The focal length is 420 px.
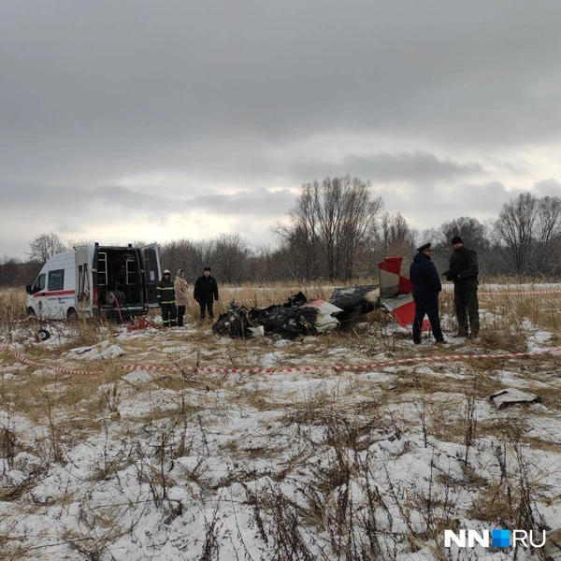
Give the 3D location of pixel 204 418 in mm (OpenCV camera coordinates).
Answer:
(-763, 1381, 4180)

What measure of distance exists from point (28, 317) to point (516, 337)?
1181 cm

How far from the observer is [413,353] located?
650 centimetres

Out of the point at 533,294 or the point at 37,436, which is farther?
the point at 533,294

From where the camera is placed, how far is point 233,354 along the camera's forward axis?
714cm

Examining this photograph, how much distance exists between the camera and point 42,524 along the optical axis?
103 inches

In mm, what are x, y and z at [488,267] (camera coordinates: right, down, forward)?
(30861, -1872, 61938)

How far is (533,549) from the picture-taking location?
209 cm

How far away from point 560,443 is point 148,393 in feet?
13.8

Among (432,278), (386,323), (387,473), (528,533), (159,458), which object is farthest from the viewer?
(386,323)

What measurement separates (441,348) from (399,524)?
15.8ft

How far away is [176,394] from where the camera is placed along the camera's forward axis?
498 cm

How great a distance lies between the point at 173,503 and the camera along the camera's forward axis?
2748mm

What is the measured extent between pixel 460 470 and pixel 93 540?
2.39 m

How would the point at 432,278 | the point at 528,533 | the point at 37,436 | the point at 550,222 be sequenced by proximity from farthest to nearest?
the point at 550,222, the point at 432,278, the point at 37,436, the point at 528,533

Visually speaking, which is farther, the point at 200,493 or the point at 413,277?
the point at 413,277

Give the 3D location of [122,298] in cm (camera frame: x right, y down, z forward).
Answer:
(-439, 51, 1157)

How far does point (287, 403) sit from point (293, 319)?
4.05 m

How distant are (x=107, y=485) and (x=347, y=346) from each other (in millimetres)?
4937

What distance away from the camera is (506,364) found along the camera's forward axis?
5.62 metres

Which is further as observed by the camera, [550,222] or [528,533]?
[550,222]

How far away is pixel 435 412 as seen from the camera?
3.91 meters

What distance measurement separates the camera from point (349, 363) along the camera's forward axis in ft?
20.2
